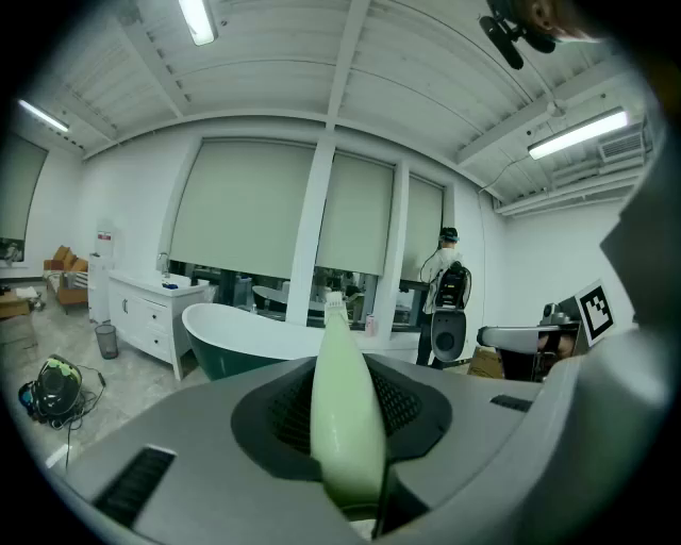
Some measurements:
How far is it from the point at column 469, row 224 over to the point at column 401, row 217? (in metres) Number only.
1.17

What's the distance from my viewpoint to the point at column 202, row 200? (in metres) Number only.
1.40

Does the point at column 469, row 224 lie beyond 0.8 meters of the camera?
Yep

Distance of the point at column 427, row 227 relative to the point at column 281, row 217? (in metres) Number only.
1.80

